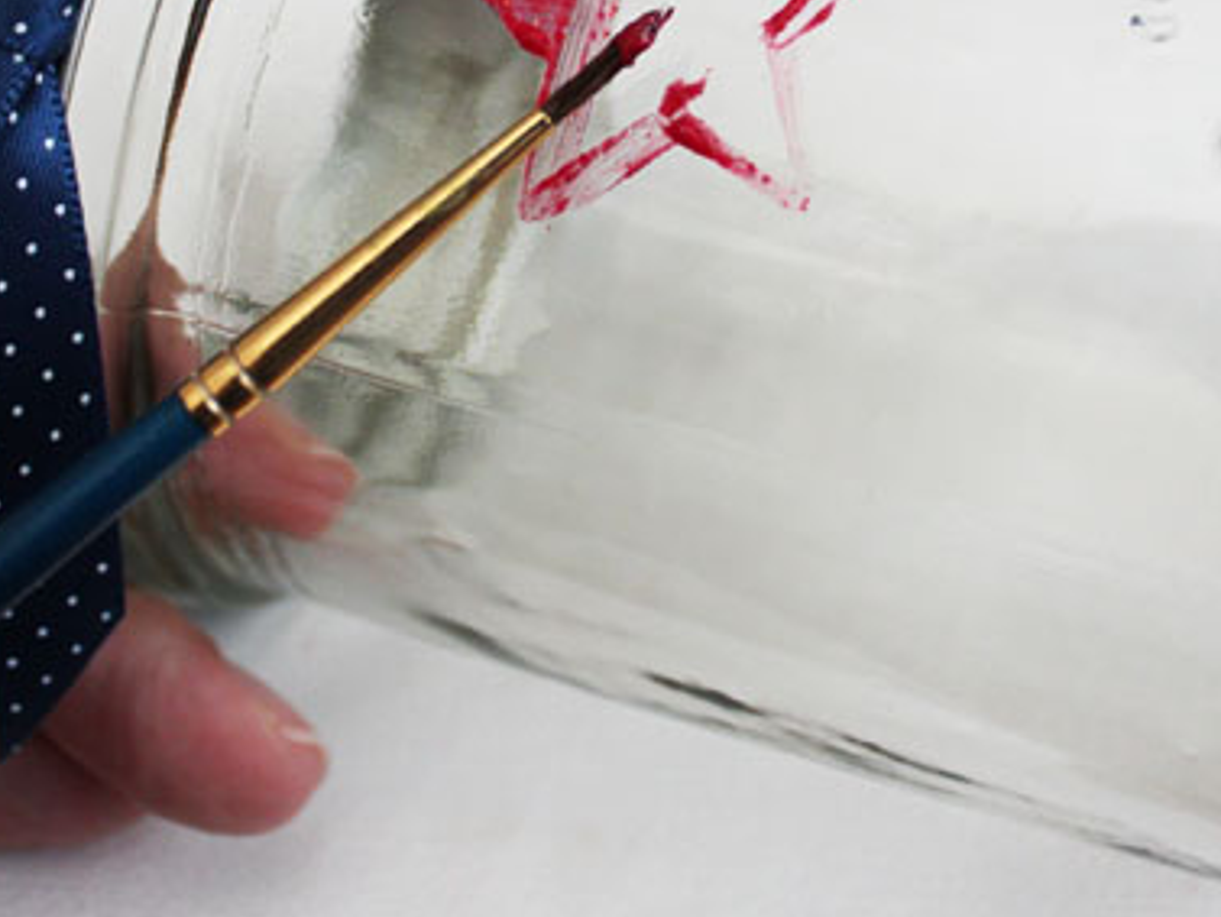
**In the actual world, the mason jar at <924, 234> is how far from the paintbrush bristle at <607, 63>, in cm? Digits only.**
2.6

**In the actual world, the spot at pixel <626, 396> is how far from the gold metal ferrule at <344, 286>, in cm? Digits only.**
2.7

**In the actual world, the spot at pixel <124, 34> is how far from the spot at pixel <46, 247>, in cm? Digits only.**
1.7

